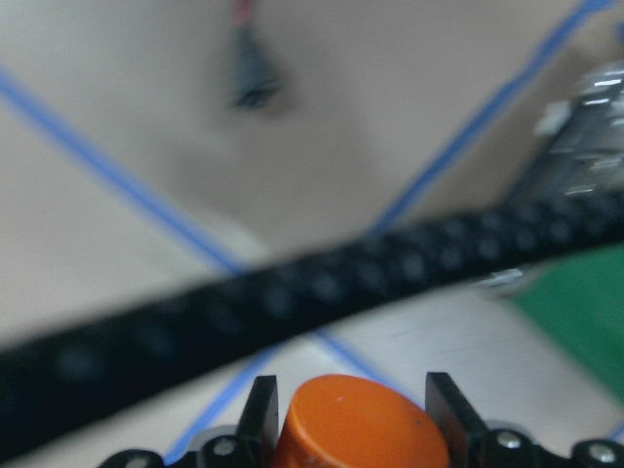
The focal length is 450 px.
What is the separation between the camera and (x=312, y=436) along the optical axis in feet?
0.382

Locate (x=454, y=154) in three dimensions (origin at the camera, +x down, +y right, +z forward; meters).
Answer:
(-0.046, 0.079, 0.256)

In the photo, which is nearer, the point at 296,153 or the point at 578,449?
the point at 578,449

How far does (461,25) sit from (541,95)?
0.060 m

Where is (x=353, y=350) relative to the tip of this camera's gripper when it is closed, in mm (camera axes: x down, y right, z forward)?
(14, 12, 121)

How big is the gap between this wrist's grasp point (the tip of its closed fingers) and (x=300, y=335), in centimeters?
5.5

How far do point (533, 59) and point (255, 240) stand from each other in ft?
0.600

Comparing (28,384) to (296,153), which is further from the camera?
(296,153)

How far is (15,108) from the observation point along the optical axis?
0.762 ft

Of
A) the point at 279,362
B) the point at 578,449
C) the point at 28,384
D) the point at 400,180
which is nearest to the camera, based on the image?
the point at 578,449

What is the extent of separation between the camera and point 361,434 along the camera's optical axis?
0.395 feet

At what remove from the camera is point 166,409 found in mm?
280

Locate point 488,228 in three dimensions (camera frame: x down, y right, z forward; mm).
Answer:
(-4, 87, 227)

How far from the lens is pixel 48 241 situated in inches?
9.83

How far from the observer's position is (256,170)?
0.249m

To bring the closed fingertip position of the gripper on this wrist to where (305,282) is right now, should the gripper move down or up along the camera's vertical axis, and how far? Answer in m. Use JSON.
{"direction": "up", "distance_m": 0.036}

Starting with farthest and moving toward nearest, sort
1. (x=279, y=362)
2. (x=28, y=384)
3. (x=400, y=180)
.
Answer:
(x=279, y=362), (x=400, y=180), (x=28, y=384)

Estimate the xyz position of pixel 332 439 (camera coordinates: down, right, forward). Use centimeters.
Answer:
(5.3, 0.5, 11.7)

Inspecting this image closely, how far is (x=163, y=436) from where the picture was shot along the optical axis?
0.935ft

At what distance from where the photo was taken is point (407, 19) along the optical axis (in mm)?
237

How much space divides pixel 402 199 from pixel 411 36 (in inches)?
3.43

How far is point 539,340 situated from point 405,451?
21.0 centimetres

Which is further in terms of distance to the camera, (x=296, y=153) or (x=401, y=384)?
(x=401, y=384)

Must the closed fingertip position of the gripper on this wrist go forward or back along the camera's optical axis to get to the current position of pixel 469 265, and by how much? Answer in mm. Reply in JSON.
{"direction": "forward", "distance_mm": 67}

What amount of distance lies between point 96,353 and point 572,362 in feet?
0.931

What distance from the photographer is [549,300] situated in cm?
28.1

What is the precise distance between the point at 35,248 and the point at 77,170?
0.051 meters
